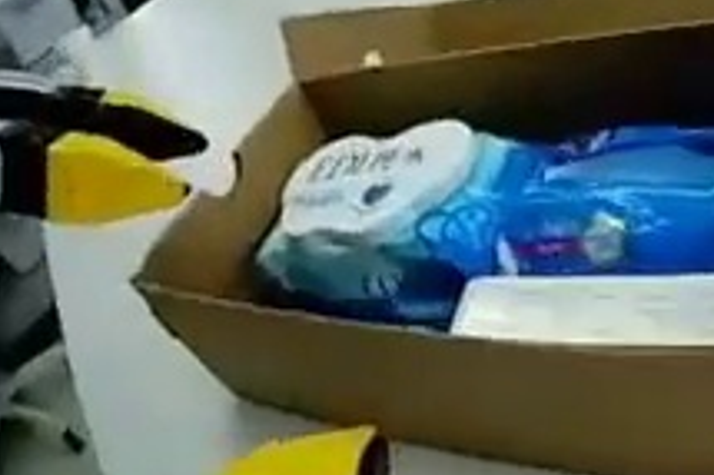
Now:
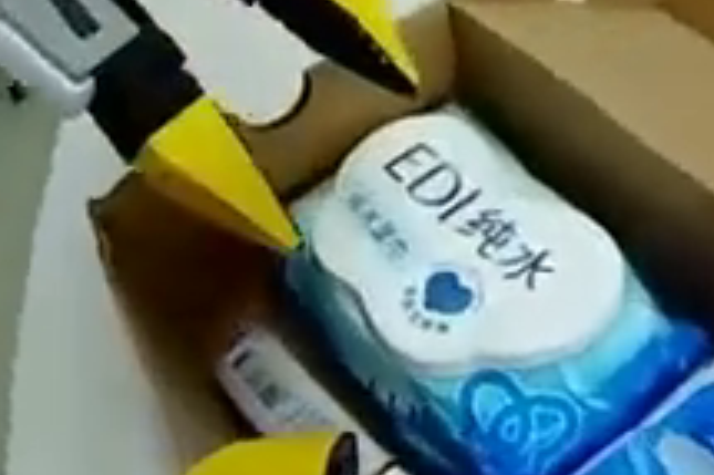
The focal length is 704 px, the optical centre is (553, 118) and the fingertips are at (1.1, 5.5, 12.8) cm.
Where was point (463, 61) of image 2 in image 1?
[325, 114]
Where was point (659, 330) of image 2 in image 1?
[512, 146]
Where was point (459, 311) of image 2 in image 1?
[388, 193]
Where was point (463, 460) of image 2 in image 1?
[439, 273]
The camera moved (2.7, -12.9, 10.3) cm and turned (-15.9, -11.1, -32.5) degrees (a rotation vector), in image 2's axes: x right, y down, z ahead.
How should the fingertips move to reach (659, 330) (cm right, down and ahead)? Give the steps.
Same point in image 1: (512, 146)
Lens distortion: small
Without the rotation = (512, 146) rotated by (15.9, 11.1, 32.5) degrees = (690, -32)
Disparity in y = -32 − 330 = -362 px
Pixels from centre = -32 − 118 = -150 px
Depth = (focal length × move down − pixels from centre × move ahead) / disparity = (704 × (-12.9) − (-150) × 10.3) / (-362) = (-9081.6 − (-1545)) / (-362) = -7536.6 / (-362) = 20.8 cm
Right of the camera ≈ 3.2 cm
Down from the camera ≈ 6.5 cm
Offset = (right, down, depth) − fingertips = (3.2, 6.5, 20.8) − (1.1, 5.5, 12.8) = (2.1, 1.0, 8.0) cm
If I closed now, would that point be between the fingertips? no
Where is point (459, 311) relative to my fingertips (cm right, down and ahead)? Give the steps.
Same point in image 1: (388, 193)
Lens distortion: small
Without the rotation = (388, 193) rotated by (15.9, 11.1, 32.5) degrees = (559, -56)
Disparity in y = -56 − 311 = -367 px
Pixels from centre = -56 − 118 = -174 px
Depth = (focal length × move down − pixels from centre × move ahead) / disparity = (704 × (-12.9) − (-174) × 10.3) / (-367) = (-9081.6 − (-1792.2)) / (-367) = -7289.4 / (-367) = 19.9 cm
Right of the camera ≈ -2.7 cm
Down from the camera ≈ 5.6 cm
Offset = (right, down, depth) − fingertips = (-2.7, 5.6, 19.9) − (1.1, 5.5, 12.8) = (-3.8, 0.1, 7.1) cm
If I closed now, would that point be between the fingertips? no
